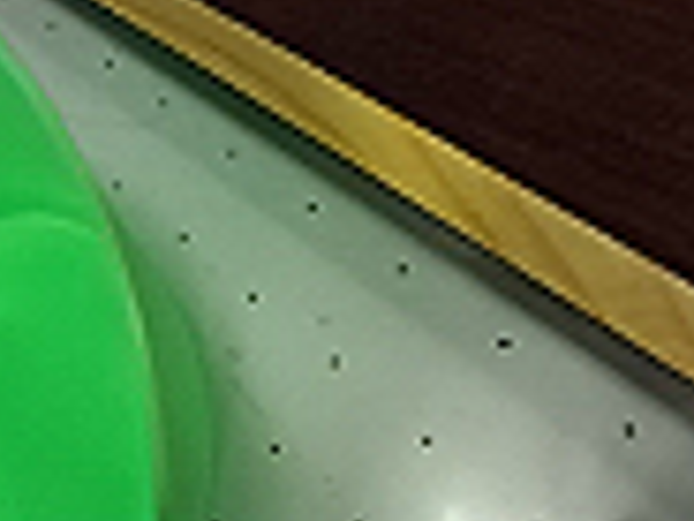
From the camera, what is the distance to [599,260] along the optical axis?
0.387 ft

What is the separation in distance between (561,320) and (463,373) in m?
0.02

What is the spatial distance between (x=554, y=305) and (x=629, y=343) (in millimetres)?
14

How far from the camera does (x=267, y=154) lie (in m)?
0.16

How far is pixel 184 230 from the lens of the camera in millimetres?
168

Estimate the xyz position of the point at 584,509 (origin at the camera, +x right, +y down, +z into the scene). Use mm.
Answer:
(43, 46, 131)

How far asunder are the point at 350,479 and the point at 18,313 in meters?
0.11

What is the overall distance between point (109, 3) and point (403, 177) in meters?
0.09

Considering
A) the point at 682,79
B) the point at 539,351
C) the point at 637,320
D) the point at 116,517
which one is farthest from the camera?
the point at 682,79

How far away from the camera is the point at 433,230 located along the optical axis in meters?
0.14

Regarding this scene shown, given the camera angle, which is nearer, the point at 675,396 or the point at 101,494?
the point at 675,396

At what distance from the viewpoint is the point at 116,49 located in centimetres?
18.0

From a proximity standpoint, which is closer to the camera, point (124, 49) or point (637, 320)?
point (637, 320)

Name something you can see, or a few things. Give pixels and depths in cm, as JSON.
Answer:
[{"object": "dotted white tabletop", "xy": [380, 396], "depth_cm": 14.7}]

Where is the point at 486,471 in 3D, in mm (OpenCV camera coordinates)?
(27, 42, 138)

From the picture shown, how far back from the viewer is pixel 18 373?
18.4cm

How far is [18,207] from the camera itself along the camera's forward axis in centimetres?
18.5

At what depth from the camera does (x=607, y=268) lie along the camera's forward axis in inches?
4.63
